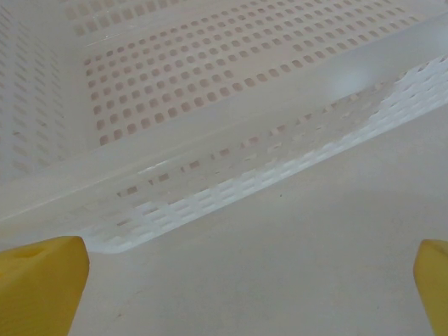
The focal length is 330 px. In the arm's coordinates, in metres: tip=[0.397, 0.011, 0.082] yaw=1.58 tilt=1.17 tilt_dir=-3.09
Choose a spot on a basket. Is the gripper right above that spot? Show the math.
Basket: at (166, 74)
Spot straight below the gripper: (266, 313)
Error right in the picture ≈ -0.070 m
Error up in the picture ≈ 0.160 m
Picture right, in the arm's axes = (cos(yaw), sin(yaw)) = (cos(1.58), sin(1.58)) = (-0.009, 1.000)
Picture up, in the arm's axes = (-sin(yaw), cos(yaw)) = (-1.000, -0.009)
Move = error right · picture right + error up · picture up = -0.070 · (-0.009, 1.000) + 0.160 · (-1.000, -0.009) = (-0.159, -0.071) m
Target = tip + move = (0.397, 0.011) + (-0.159, -0.071) = (0.238, -0.060) m
Length of the move = √((-0.159)² + (-0.071)²) = 0.174 m
Lined up (within 0.02 m)? 0.174 ≥ 0.02, so no
